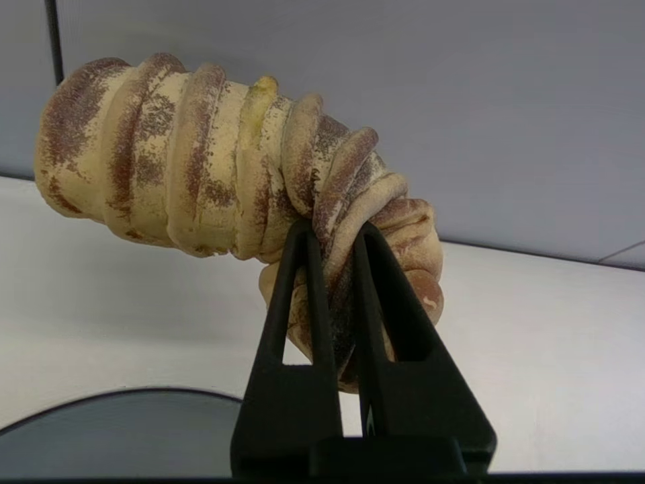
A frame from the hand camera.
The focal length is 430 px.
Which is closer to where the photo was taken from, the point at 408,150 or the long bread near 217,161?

The long bread near 217,161

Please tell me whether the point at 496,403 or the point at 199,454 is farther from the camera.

The point at 496,403

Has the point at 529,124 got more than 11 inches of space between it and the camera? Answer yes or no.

No

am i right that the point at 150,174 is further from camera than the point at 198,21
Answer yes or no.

No

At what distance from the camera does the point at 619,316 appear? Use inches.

14.6 inches

